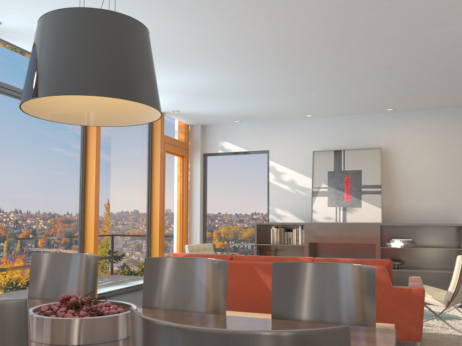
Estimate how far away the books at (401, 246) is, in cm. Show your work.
Edge pixels: (385, 246), (416, 246)
Real size: about 52.6 cm
Size in the image = 416 - 385 = 31 px
Focal length: about 480 px
Distance from the camera = focal length * real size / size in the image = 480 * 52.6 / 31 = 814.5 cm
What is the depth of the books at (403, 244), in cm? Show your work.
Edge pixels: (385, 244), (416, 244)
Real size: about 51.4 cm
Size in the image = 416 - 385 = 31 px
Distance from the camera = focal length * real size / size in the image = 480 * 51.4 / 31 = 795.9 cm
